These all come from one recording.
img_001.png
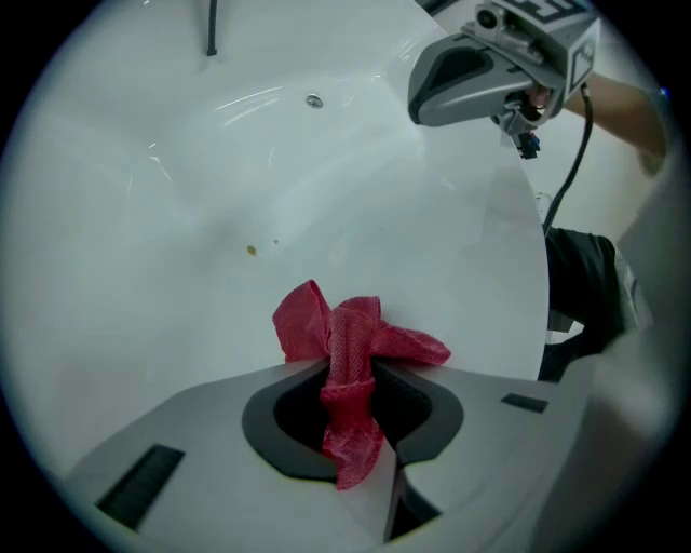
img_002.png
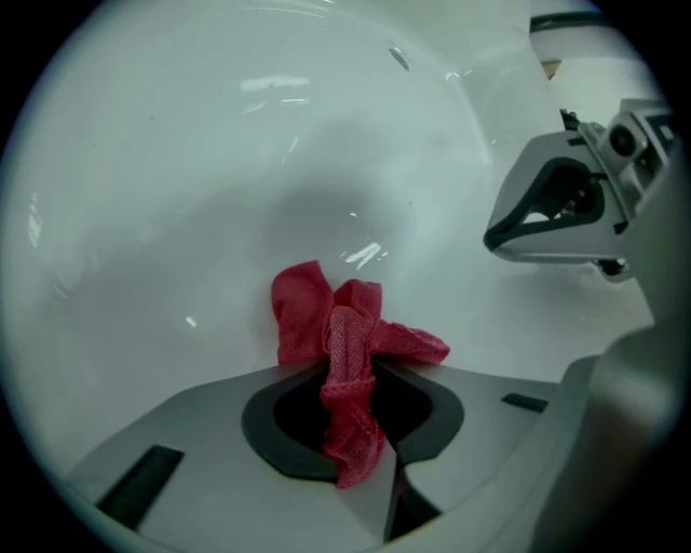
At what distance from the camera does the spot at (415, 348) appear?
3.4 inches
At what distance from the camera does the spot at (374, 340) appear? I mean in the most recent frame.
3.5 inches
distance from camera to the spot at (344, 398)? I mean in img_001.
2.9 inches
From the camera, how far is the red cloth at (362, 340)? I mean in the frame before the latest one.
3.5 inches
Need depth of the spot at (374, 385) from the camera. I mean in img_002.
3.1 inches
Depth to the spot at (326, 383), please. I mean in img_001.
3.1 inches
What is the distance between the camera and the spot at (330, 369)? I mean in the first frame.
3.2 inches
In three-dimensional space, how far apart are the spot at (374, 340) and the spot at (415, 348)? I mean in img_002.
1.0 inches
